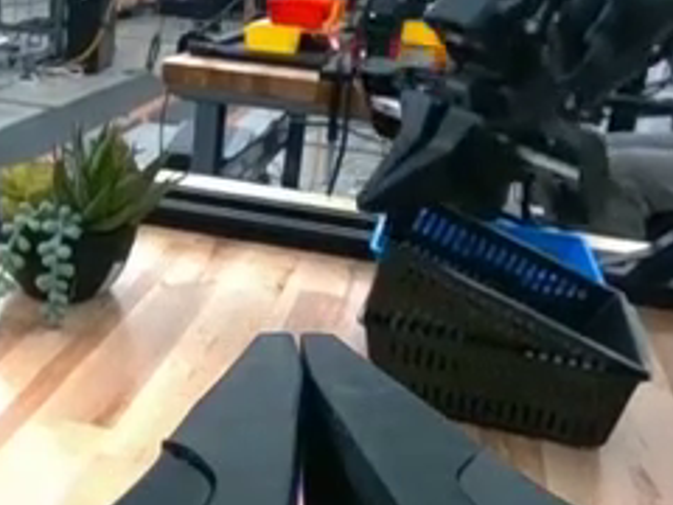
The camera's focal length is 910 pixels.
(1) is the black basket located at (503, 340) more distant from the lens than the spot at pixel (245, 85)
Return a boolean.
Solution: False
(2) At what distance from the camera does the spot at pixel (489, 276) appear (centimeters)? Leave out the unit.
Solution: 59.1
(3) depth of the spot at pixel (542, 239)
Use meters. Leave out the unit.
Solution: 0.706
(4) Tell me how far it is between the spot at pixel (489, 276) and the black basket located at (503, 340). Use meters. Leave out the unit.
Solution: 0.096
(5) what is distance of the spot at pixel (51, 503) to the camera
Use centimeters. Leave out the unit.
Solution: 39.0
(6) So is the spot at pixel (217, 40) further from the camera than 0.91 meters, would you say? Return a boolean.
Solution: True
